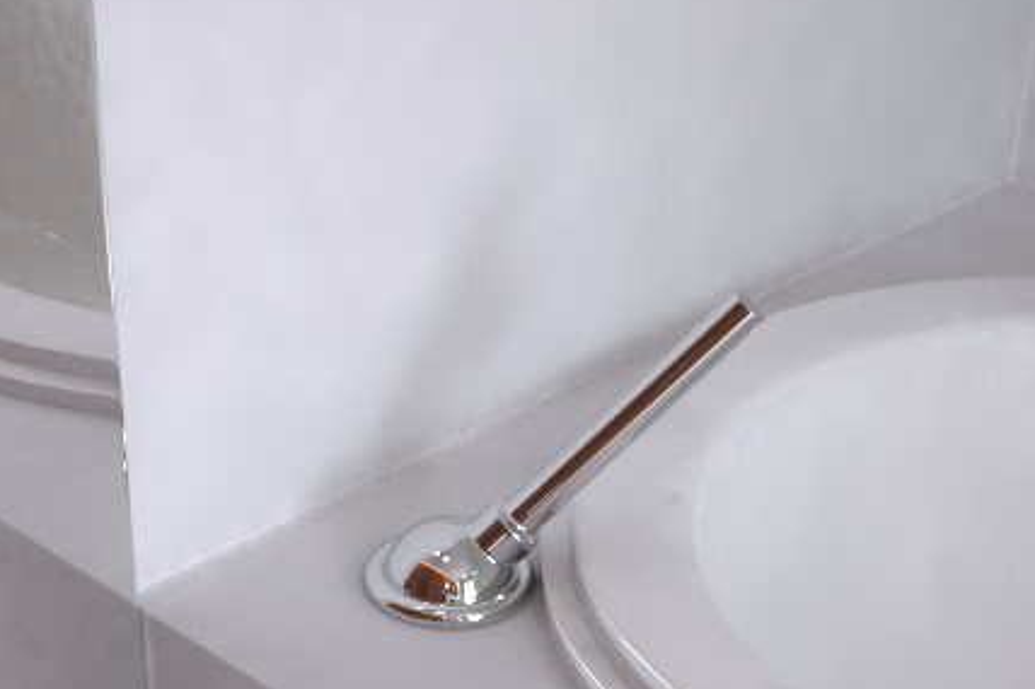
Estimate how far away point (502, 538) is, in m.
1.31
